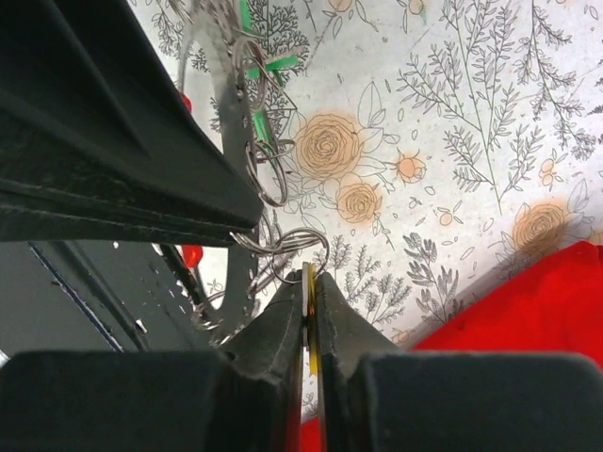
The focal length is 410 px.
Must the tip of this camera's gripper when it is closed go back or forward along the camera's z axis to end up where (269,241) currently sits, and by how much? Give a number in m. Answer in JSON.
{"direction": "forward", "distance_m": 0.108}

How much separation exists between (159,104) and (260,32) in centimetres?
13.3

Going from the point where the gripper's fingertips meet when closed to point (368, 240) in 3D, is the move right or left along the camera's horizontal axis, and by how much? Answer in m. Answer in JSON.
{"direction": "right", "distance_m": 0.041}

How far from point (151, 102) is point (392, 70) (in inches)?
6.63

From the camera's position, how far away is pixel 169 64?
209 millimetres

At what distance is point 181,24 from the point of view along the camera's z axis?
0.665ft

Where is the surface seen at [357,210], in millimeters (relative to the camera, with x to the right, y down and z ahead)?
(36, -10, 260)

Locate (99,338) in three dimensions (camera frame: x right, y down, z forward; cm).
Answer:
(-13.0, 7.3, 26.4)

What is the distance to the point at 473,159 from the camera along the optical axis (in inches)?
10.15

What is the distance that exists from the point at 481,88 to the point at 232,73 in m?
0.146

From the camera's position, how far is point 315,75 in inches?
8.76

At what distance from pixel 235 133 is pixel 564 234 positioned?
24.9cm

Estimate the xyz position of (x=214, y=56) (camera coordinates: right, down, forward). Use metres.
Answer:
(-0.045, -0.087, 0.211)

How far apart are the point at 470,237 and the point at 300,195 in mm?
127

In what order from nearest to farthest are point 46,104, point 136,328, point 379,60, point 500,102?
1. point 46,104
2. point 379,60
3. point 500,102
4. point 136,328

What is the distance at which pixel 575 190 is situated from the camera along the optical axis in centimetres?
28.1

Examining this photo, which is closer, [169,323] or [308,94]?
[308,94]

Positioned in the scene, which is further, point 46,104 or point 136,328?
point 136,328

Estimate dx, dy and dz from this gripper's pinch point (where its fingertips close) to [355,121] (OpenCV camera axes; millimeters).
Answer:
(28, -80, 87)

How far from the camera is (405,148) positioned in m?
0.248

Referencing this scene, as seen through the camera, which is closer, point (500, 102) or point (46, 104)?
point (46, 104)

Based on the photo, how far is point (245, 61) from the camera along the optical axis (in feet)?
0.702

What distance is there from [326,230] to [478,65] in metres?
0.133

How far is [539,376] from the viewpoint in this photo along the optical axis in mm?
31

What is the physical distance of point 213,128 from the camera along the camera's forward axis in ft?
0.739

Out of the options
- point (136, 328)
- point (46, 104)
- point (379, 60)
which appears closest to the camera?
point (46, 104)

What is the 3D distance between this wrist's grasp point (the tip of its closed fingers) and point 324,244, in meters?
0.111
